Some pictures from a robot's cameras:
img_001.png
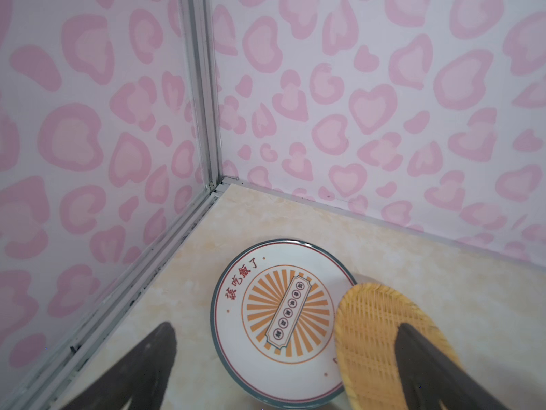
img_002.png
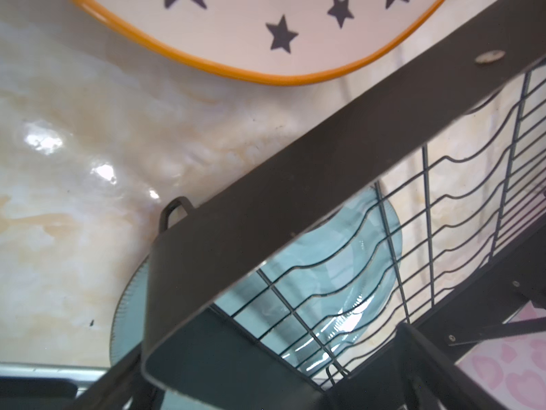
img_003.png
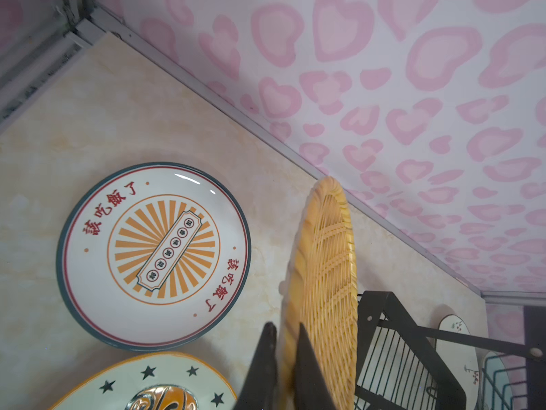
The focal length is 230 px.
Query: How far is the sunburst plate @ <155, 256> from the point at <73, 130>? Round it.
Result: 6 in
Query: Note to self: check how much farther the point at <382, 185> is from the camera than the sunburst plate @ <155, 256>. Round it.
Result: 7 in
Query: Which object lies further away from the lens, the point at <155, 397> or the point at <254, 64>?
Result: the point at <254, 64>
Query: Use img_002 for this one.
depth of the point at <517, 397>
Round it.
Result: 20 in
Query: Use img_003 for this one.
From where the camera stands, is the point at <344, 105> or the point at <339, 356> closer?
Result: the point at <339, 356>
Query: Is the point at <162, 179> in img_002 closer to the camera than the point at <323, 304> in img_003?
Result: yes
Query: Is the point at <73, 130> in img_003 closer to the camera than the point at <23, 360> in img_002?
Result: no
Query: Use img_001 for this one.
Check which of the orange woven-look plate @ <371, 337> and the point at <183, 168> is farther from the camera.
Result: the point at <183, 168>
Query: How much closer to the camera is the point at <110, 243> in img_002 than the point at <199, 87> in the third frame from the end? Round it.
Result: 12 in
